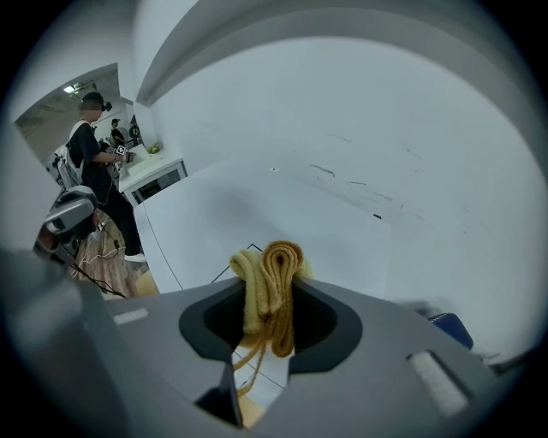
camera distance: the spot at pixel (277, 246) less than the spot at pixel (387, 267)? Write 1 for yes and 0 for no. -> 1
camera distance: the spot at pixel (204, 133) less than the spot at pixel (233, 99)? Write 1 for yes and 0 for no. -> 0
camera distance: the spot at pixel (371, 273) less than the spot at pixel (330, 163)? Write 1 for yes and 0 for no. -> 1
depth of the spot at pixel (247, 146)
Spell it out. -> Four hundred seventy millimetres
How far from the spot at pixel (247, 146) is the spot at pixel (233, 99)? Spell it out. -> One hundred ninety-six millimetres
